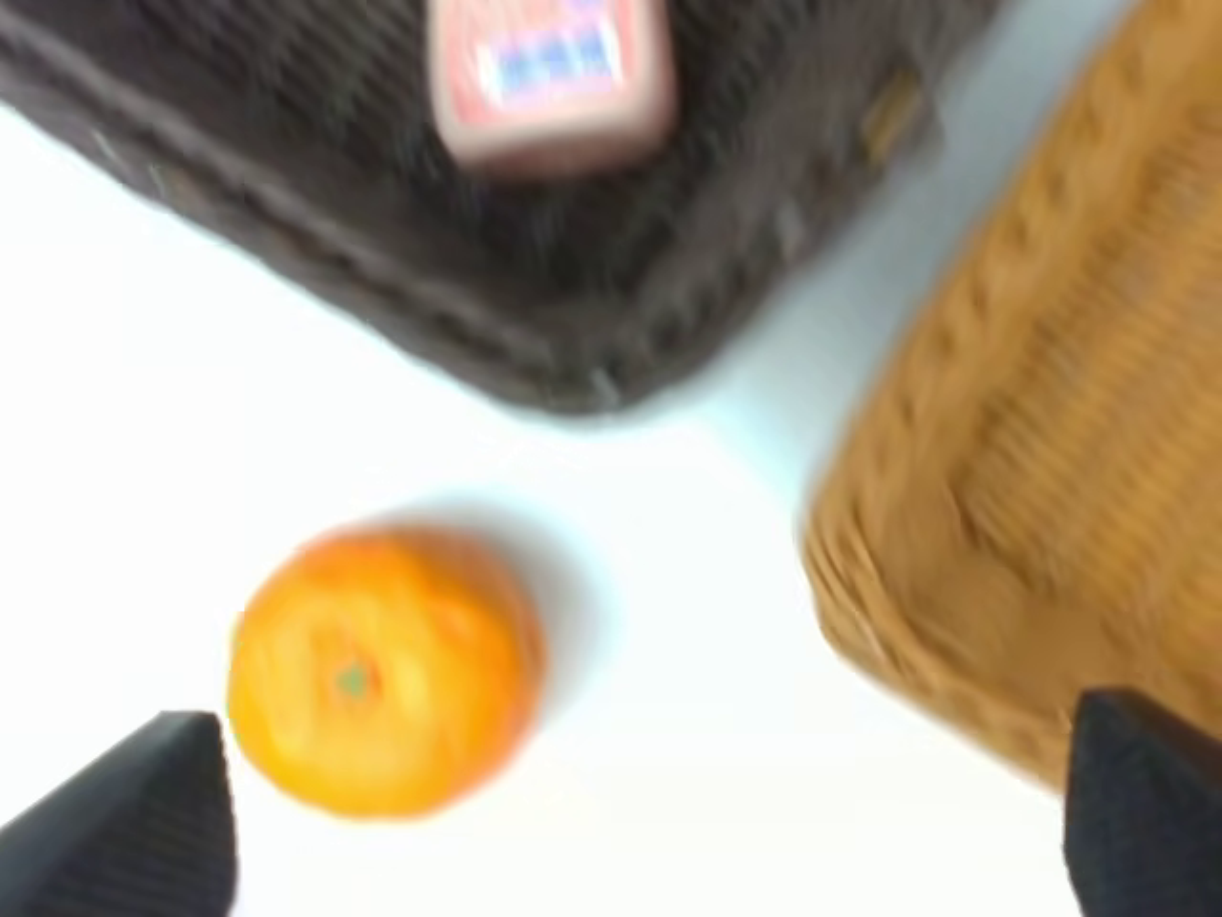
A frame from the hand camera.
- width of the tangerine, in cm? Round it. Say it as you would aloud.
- Seven centimetres
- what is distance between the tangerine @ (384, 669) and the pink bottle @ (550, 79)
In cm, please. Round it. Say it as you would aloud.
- Thirteen centimetres
